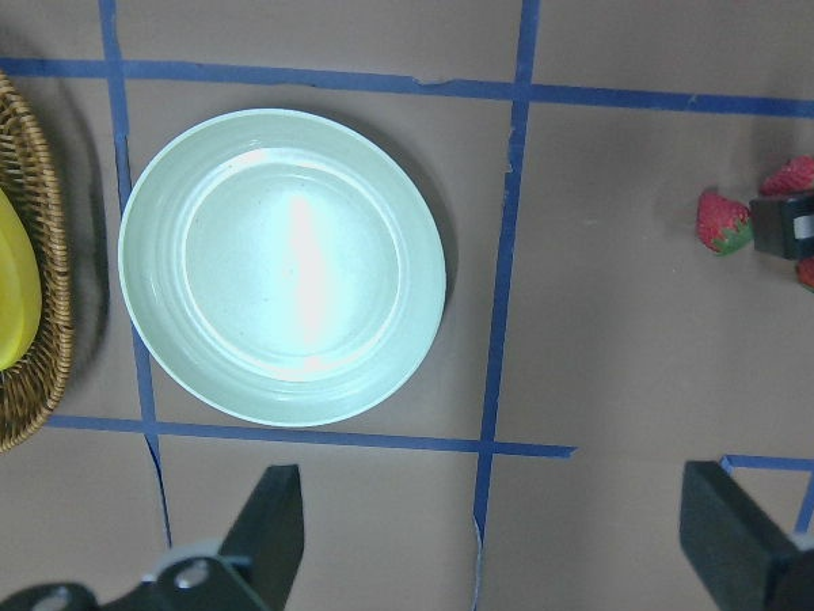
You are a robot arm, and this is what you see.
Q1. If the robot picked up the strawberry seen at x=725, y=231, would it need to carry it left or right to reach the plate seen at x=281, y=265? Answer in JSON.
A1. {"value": "left"}

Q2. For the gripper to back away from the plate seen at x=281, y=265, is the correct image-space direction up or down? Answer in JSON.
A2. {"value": "down"}

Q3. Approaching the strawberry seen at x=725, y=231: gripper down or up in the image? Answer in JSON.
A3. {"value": "up"}

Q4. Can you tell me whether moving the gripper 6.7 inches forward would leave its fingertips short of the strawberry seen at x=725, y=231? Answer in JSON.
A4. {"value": true}

